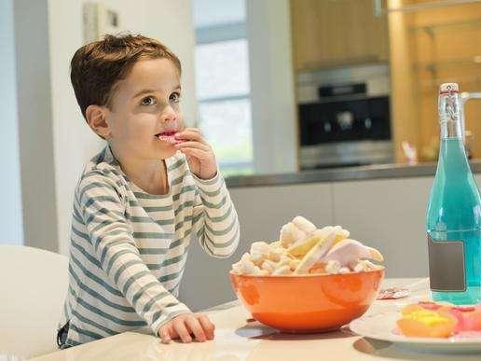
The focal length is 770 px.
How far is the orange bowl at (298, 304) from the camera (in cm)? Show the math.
Opposite edges: (230, 278), (384, 272)
True size ~ 17.1 cm
Size in the image = sqrt((384 - 230)**2 + (278 - 272)**2) = 154 px
Distance from the camera = focal length * true size / size in the image = 770 * 17.1 / 154 = 85.5 cm
